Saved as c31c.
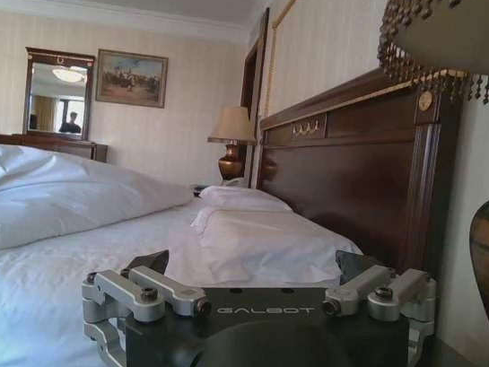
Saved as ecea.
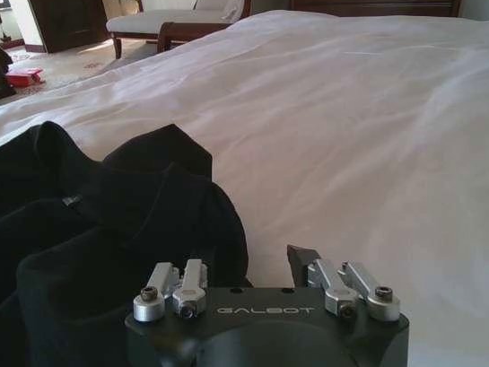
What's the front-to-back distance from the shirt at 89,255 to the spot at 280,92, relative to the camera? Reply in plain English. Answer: Relative to the shirt at 89,255, the spot at 280,92 is further back by 0.33 m.
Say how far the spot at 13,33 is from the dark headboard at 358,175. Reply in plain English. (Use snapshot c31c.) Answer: The straight-line distance between the spot at 13,33 and the dark headboard at 358,175 is 4.28 m.
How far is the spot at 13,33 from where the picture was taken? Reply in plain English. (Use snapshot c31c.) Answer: In camera coordinates, the spot at 13,33 has a depth of 3.79 m.
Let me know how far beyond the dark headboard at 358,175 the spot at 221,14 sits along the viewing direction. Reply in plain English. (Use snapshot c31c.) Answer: Compared with the dark headboard at 358,175, the spot at 221,14 is farther from the lens by 2.75 m.
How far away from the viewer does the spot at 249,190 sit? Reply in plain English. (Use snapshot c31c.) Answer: Along the camera's viewing axis, the spot at 249,190 is 2.17 m out.
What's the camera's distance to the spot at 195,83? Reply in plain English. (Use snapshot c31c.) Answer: The spot at 195,83 lies at roughly 4.16 m from the camera.
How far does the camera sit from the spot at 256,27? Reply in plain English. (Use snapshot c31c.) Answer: Relative to the camera, the spot at 256,27 sits at a depth of 3.67 m.
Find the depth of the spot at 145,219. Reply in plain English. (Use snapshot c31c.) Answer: The spot at 145,219 is at a depth of 1.52 m.
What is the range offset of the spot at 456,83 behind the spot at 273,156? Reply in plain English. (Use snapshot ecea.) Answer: How much farther the spot at 456,83 is than the spot at 273,156 from the camera: 0.13 m.
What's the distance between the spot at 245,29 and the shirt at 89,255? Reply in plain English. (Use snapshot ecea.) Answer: Going straight from the spot at 245,29 to the shirt at 89,255 covers 0.97 m.
